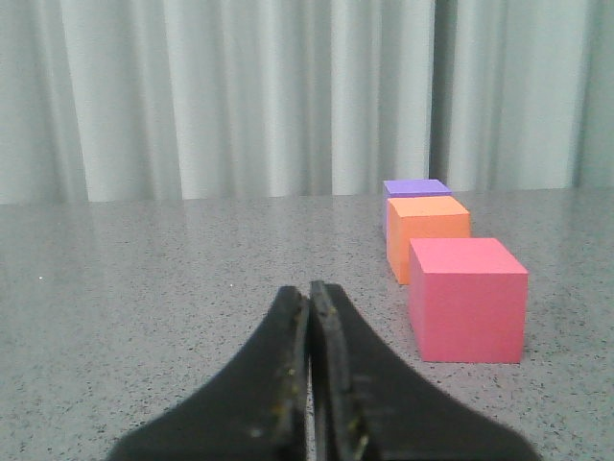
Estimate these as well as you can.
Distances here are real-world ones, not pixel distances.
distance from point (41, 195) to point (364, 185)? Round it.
I'd say 51 cm.
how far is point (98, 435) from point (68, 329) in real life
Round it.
Estimated: 13 cm.
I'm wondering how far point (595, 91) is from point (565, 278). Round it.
About 43 cm apart.
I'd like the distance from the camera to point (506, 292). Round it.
About 28 cm from the camera.
